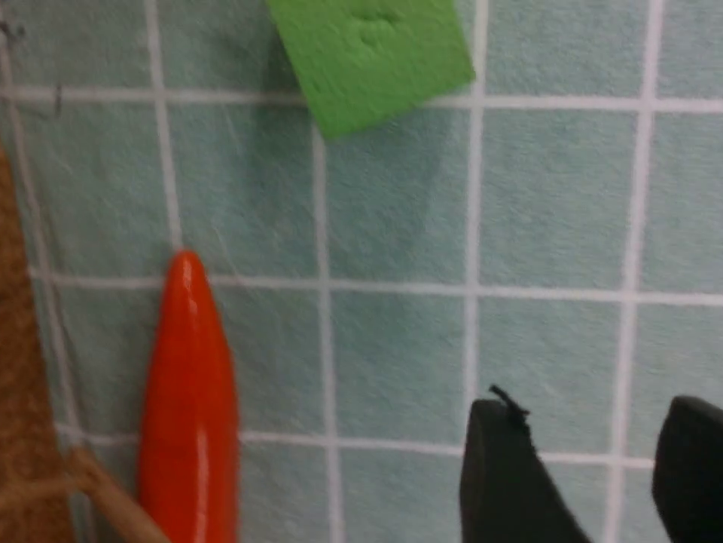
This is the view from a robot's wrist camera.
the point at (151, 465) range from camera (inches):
7
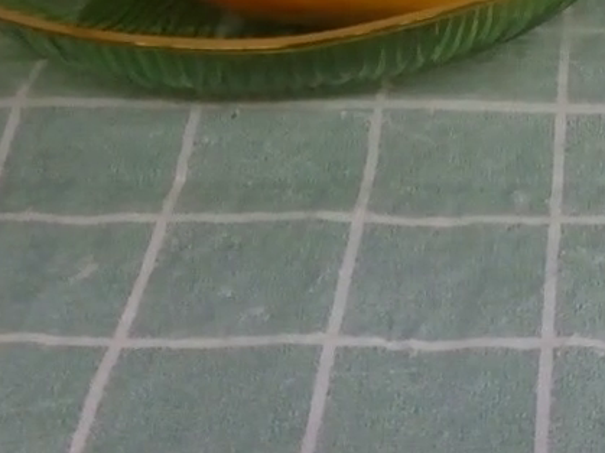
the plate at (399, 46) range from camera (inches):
13
